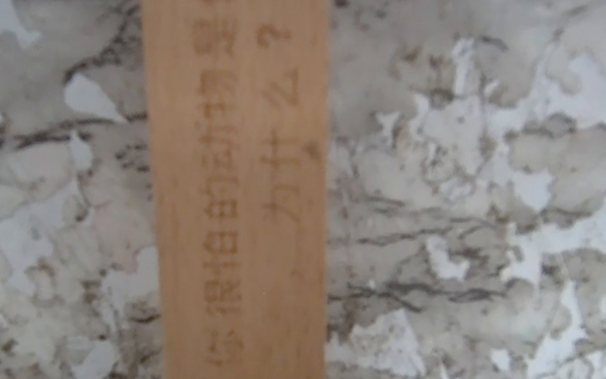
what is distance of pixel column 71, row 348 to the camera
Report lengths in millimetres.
Around 83 mm.
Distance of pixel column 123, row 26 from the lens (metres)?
Around 0.079 m.
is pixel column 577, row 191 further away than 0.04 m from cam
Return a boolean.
True
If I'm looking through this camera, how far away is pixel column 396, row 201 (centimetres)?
Around 8.8 cm.
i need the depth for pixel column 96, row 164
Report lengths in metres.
Around 0.081 m.
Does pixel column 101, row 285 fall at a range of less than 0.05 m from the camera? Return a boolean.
False
